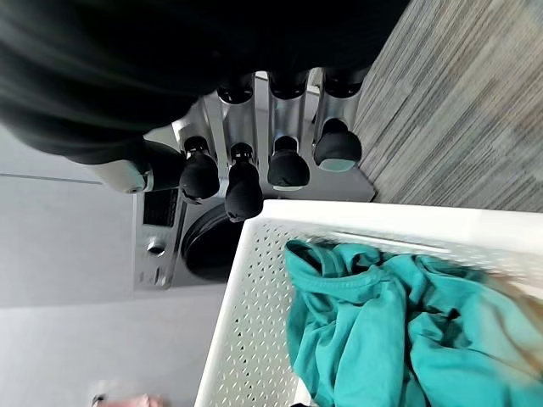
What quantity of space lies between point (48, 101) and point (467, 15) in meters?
1.014

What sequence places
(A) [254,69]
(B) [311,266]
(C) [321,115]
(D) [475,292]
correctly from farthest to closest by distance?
(B) [311,266] > (D) [475,292] > (C) [321,115] > (A) [254,69]

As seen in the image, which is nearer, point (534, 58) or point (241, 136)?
point (241, 136)

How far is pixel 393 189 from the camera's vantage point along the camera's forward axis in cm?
90.7

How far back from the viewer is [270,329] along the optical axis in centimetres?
27.8

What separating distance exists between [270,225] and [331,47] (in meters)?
0.218

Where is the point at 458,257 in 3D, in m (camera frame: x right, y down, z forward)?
(0.127, 0.027, 0.172)

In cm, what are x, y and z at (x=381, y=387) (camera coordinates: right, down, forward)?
(9.1, 12.9, 20.0)

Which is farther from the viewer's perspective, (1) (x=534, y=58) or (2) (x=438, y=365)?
(1) (x=534, y=58)

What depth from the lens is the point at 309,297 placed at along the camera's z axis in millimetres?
278

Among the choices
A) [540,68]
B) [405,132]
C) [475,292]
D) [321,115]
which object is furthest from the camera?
[405,132]

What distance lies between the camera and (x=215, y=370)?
0.253 meters

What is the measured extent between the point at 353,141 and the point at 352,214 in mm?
101

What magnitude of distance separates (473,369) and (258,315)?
16.8cm

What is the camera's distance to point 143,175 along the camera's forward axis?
0.085 metres

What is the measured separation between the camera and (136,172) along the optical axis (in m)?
0.081

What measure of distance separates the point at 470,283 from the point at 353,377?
115 millimetres

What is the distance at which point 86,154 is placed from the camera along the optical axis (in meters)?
0.066

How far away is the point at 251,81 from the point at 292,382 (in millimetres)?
339

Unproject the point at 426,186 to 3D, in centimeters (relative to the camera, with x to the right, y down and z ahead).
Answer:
(49.8, -8.3, 80.4)

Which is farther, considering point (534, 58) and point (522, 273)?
point (534, 58)

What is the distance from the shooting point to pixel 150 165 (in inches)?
3.39

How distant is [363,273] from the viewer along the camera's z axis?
0.802ft
